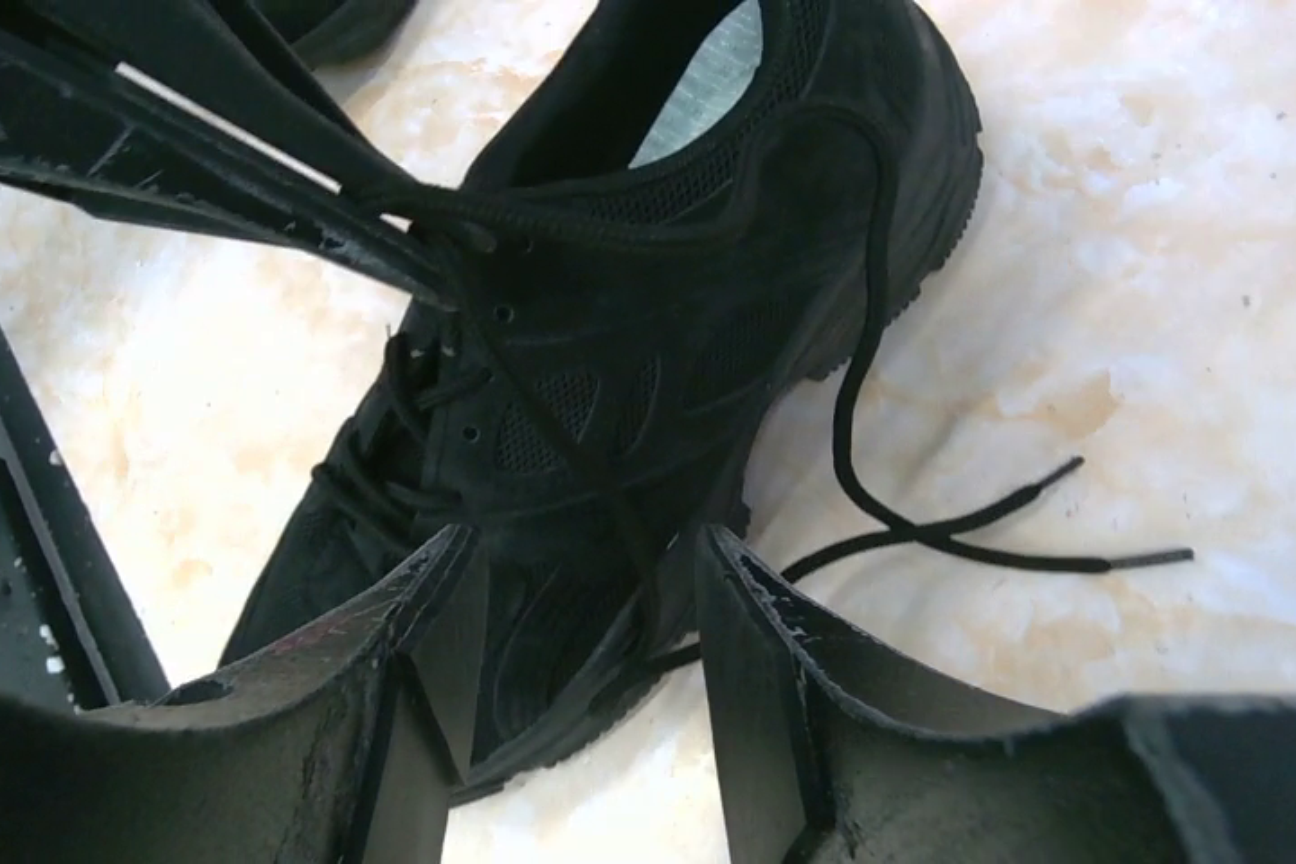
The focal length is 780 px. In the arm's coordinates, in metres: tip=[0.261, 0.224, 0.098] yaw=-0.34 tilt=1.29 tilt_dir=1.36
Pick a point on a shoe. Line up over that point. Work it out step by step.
Shoe: pixel (699, 224)
Spot straight below the gripper: (669, 593)
Gap right in the picture ≈ 0.026 m
Gap up in the picture ≈ 0.064 m
Picture right, in the arm's axes = (cos(yaw), sin(yaw)) = (cos(-0.34), sin(-0.34)) = (0.943, -0.333)
Picture up, in the arm's axes = (-sin(yaw), cos(yaw)) = (0.333, 0.943)
Move = gap right × picture right + gap up × picture up = 0.026 × (0.943, -0.333) + 0.064 × (0.333, 0.943) = (0.046, 0.052) m
New position = tip + move = (0.261, 0.224) + (0.046, 0.052) = (0.307, 0.276) m
Length of the move = √(0.046² + 0.052²) = 0.069 m
Already lined up (within 0.02 m)? 0.069 ≥ 0.02, so no
